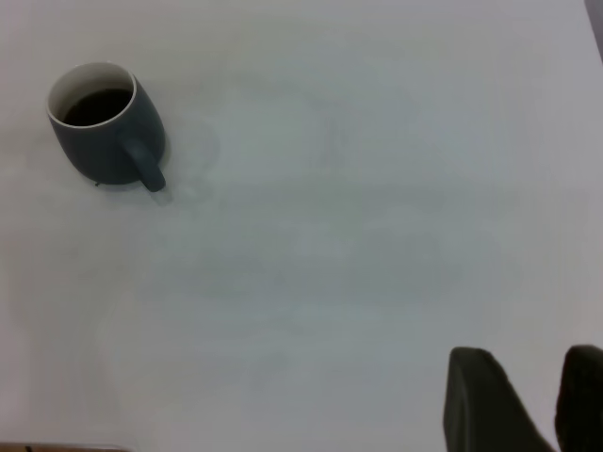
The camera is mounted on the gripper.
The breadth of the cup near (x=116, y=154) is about 9.1 centimetres.
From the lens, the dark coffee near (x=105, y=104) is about 54.9 centimetres away.
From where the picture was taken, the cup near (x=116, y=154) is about 51.9 centimetres away.
